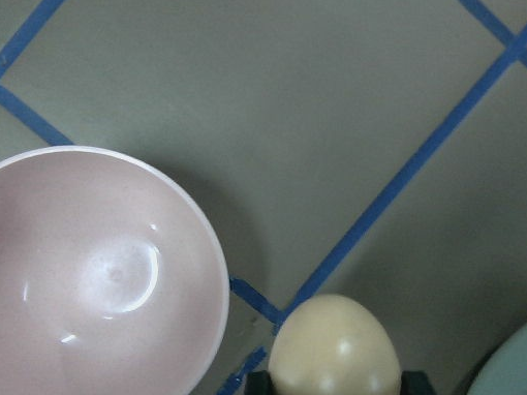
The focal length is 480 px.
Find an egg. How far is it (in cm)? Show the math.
Pixel: (334, 368)
Opposite edges: (273, 386), (399, 386)
Span in the image = 399 − 273 = 126 px
Physical span ≈ 3.8 cm
Distance = focal length × physical span ÷ span in the image = 480 × 3.8 ÷ 126 = 14.5 cm
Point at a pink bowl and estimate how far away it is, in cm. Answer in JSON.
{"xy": [95, 275], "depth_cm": 29.5}
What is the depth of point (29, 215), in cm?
27.1
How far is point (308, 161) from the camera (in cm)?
31.0
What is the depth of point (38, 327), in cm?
28.6
